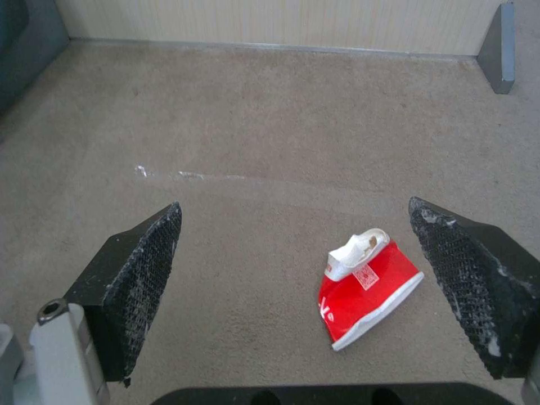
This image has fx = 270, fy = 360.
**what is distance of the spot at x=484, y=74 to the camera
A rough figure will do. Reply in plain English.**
The distance between the lens and the spot at x=484, y=74 is 702mm.

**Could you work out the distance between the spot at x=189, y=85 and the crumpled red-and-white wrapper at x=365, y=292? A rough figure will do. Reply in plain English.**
Going straight from the spot at x=189, y=85 to the crumpled red-and-white wrapper at x=365, y=292 covers 553mm.

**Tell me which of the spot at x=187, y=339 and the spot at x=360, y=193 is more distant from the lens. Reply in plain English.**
Depth comparison of the spot at x=187, y=339 and the spot at x=360, y=193: the farther is the spot at x=360, y=193.

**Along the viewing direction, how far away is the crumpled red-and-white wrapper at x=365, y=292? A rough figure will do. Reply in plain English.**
In this image, the depth of the crumpled red-and-white wrapper at x=365, y=292 is roughly 389mm.

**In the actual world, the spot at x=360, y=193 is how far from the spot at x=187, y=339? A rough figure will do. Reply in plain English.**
The distance of the spot at x=360, y=193 from the spot at x=187, y=339 is about 342mm.

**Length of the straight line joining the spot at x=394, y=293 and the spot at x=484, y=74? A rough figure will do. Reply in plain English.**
Taking depth into account, the spot at x=394, y=293 and the spot at x=484, y=74 are 598mm apart.

